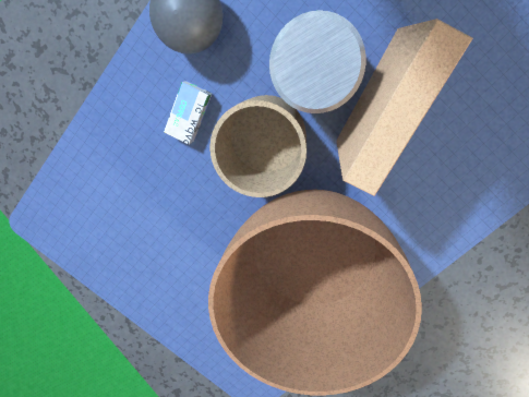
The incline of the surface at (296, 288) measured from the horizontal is 0 degrees.
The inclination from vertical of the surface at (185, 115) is 90 degrees.
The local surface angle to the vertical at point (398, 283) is 7 degrees.
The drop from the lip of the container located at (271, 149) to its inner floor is 6.9 cm.
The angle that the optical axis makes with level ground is 70 degrees.
